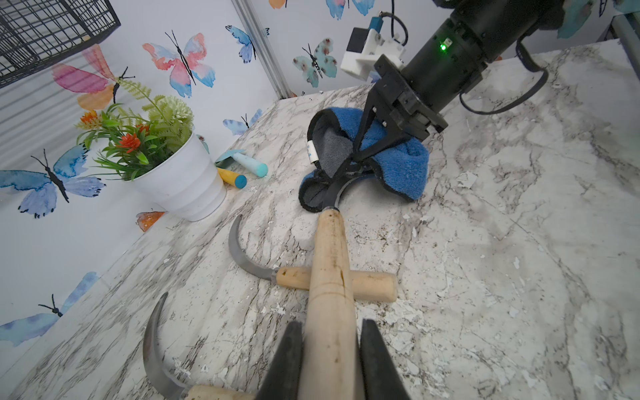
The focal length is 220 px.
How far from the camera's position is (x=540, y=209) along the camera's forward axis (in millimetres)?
211

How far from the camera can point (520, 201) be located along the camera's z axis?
223 mm

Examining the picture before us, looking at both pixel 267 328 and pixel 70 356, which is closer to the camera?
pixel 267 328

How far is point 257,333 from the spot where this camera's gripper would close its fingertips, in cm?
17.0

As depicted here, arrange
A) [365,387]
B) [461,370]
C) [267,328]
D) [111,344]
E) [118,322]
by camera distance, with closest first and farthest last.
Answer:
[365,387] → [461,370] → [267,328] → [111,344] → [118,322]

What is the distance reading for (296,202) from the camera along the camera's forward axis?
0.347 metres

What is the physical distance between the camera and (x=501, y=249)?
0.661 feet

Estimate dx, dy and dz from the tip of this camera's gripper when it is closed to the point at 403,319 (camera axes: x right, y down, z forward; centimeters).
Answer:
(6.9, 4.3, 9.8)

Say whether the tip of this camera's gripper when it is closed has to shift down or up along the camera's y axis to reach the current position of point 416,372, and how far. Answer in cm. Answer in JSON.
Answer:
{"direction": "down", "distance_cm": 6.8}

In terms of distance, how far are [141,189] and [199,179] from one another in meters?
0.080

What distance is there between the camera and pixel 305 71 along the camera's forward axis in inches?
25.85

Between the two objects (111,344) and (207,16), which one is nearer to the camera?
(111,344)

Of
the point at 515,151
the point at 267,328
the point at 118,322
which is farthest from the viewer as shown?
the point at 118,322

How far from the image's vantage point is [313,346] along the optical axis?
78 mm

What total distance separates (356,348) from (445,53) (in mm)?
219

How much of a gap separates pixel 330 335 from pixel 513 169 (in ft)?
0.916

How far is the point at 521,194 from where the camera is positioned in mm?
228

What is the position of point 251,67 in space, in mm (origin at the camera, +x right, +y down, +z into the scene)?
(-207, -369, 648)

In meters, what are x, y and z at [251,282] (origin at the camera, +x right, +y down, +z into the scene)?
(-0.088, 0.091, 0.278)

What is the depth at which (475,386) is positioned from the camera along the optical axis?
0.153 m

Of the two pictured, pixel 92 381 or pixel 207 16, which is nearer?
pixel 92 381

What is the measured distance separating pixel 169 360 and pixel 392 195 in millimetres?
313

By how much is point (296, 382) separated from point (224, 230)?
1.127ft

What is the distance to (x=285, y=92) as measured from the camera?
0.721 m

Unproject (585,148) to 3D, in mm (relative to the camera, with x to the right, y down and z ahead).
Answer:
(275, -54, 235)

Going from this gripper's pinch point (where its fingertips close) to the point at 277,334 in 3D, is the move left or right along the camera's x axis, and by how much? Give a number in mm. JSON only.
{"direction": "left", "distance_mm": 46}

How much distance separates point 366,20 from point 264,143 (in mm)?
346
